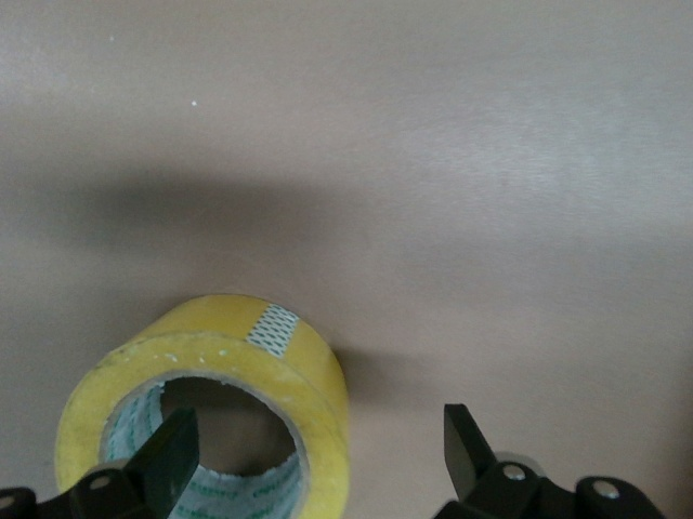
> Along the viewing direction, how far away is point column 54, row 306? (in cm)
18.3 cm
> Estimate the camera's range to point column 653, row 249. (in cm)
17.9 cm
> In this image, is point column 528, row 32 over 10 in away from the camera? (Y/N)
N
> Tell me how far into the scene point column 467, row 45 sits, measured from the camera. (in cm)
16.4 cm
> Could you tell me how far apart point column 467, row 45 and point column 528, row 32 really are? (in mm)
25 mm
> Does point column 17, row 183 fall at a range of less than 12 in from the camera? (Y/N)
Y
